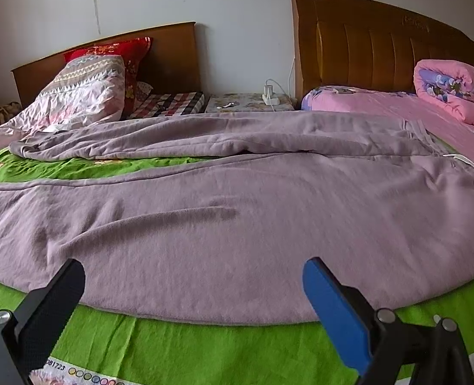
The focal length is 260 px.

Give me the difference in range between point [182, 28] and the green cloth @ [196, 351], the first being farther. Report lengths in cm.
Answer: Close to 119.9 centimetres.
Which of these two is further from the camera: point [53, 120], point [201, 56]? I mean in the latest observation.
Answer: It's point [201, 56].
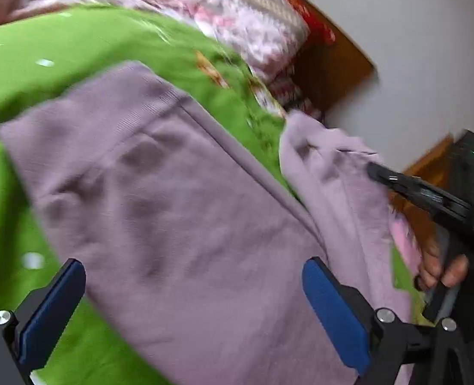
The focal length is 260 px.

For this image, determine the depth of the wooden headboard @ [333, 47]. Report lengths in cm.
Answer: That's 127.2 centimetres.
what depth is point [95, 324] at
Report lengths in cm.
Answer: The depth is 11.0 centimetres.
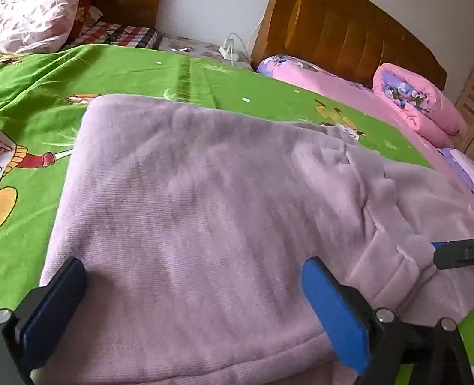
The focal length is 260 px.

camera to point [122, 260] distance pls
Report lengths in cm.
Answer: Close to 10.3 centimetres.
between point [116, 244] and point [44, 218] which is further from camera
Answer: Point [44, 218] is deeper.
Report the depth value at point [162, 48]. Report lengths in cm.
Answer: Depth: 106.8 centimetres.
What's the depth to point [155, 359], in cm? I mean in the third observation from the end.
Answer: Depth: 14.4 centimetres.
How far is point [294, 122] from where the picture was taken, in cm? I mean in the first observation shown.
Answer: It's 50.9 centimetres away.
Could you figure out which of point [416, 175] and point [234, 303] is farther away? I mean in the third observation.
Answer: The farther one is point [416, 175].
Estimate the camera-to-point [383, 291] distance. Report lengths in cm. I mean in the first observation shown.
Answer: 18.0 centimetres from the camera.
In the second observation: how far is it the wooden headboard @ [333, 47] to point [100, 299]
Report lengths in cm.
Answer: I'd say 157.9 centimetres.
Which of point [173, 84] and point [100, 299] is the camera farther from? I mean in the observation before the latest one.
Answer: Point [173, 84] is further away.
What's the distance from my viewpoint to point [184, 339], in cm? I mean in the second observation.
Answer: Roughly 13.0 centimetres from the viewpoint.
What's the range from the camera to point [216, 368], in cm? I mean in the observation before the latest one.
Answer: Estimated at 12.9 centimetres.
